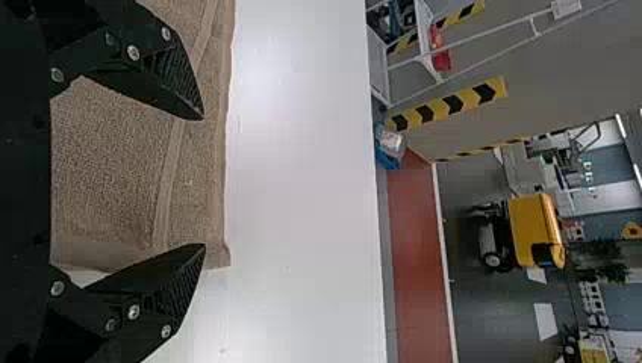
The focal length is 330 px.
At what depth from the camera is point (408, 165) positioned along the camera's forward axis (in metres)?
2.594

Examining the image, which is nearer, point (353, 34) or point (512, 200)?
point (353, 34)

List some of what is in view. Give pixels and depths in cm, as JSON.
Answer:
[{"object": "towel", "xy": [114, 167], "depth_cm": 19.3}]

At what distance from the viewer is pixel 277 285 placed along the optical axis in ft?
0.907

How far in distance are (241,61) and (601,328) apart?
15.451m

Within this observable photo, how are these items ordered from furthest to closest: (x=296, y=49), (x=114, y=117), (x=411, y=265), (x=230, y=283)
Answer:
(x=411, y=265) > (x=296, y=49) > (x=230, y=283) > (x=114, y=117)

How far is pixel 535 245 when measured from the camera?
10.663 ft

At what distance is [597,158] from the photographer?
11.474 m

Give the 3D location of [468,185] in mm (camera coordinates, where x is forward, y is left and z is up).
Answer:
(3890, -1692, -61)

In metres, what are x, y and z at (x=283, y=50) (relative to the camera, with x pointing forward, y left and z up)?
(0.359, 0.046, 0.142)

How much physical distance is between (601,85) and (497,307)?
2.700 m

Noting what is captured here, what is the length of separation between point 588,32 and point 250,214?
6.915 feet

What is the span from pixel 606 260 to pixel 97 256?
49.130 ft

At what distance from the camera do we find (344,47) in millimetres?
465

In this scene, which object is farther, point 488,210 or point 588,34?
point 488,210

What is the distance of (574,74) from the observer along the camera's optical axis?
1756 mm

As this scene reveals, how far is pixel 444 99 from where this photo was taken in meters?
2.084

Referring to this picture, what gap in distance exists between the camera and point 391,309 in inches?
75.67
